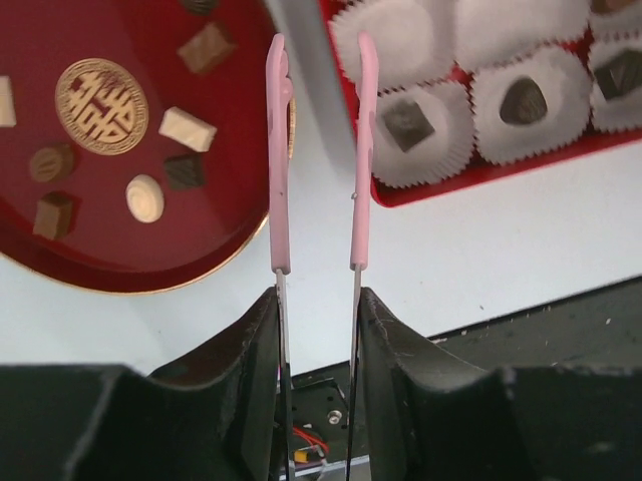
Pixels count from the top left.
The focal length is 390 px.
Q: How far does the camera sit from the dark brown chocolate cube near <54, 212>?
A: 12.5 in
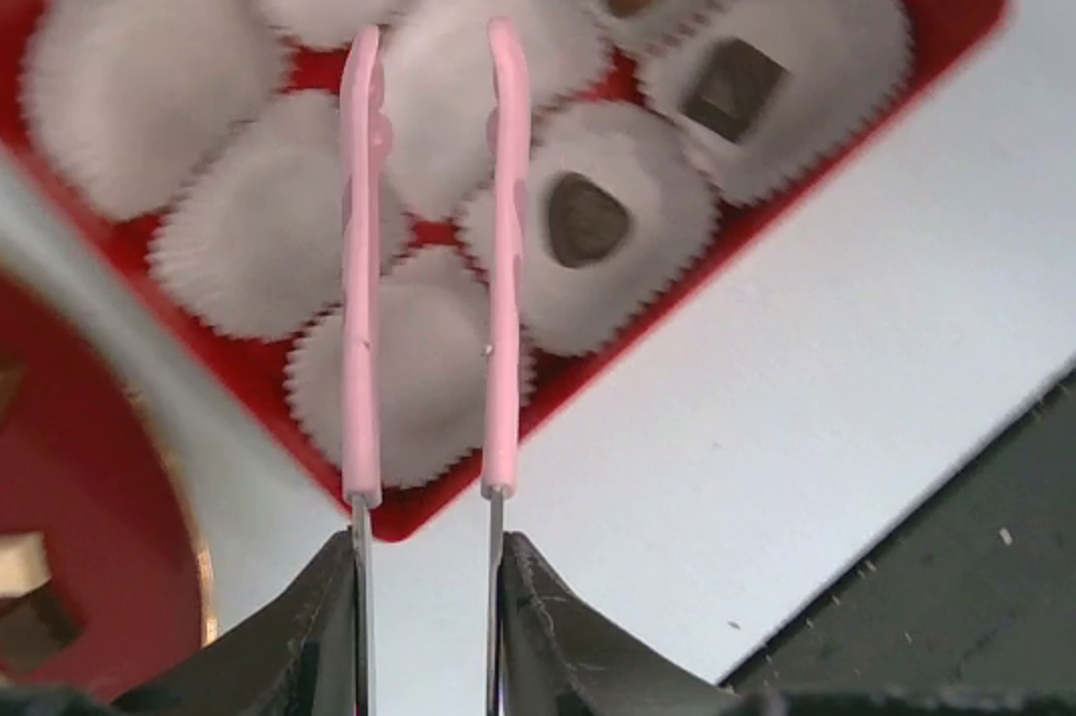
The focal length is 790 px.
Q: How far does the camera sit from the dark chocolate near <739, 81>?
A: 10.4 in
